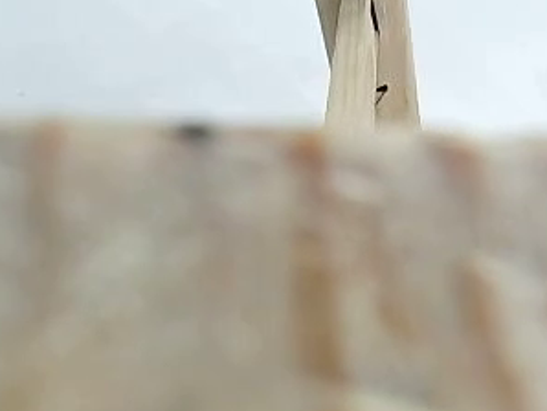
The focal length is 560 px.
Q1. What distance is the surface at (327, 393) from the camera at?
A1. Relative to the camera, the surface at (327, 393) sits at a depth of 2.2 inches.

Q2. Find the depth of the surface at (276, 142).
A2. The depth of the surface at (276, 142) is 3.1 inches.

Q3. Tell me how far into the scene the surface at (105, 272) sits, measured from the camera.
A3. The surface at (105, 272) lies at roughly 2.7 inches from the camera.

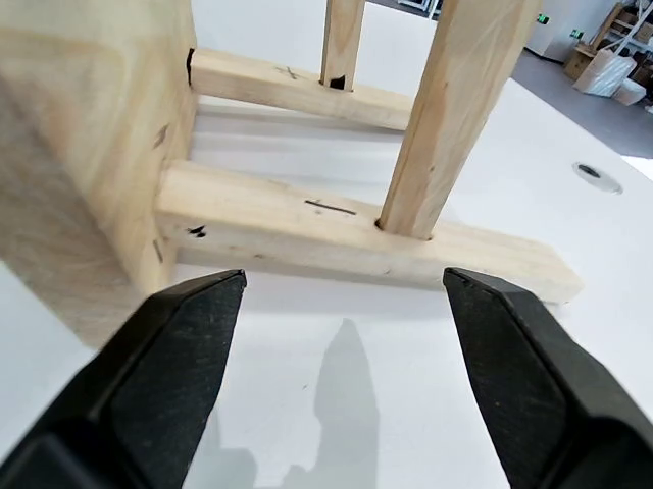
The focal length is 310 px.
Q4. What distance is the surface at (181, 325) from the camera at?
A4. Relative to the camera, the surface at (181, 325) sits at a depth of 2.6 inches.

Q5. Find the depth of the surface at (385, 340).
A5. The depth of the surface at (385, 340) is 5.7 inches.

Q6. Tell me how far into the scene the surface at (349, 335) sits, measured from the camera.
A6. The surface at (349, 335) lies at roughly 5.6 inches from the camera.

